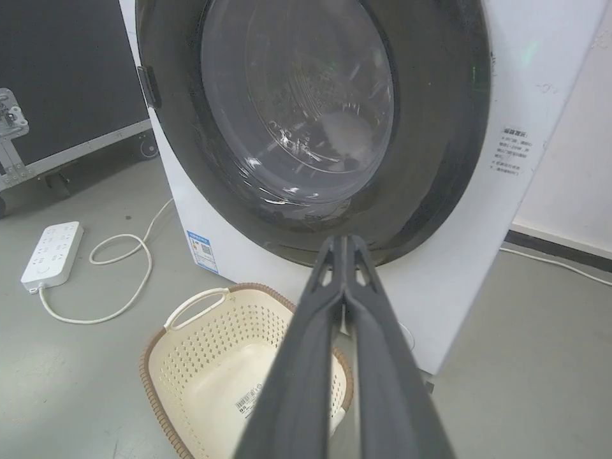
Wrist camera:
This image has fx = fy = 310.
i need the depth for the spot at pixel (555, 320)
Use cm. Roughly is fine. 67 cm from the camera.
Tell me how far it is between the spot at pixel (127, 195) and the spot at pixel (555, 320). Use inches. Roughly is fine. The distance is about 53 in.
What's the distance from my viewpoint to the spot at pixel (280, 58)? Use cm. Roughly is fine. Roughly 42 cm.
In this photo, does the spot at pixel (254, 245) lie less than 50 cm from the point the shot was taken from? no
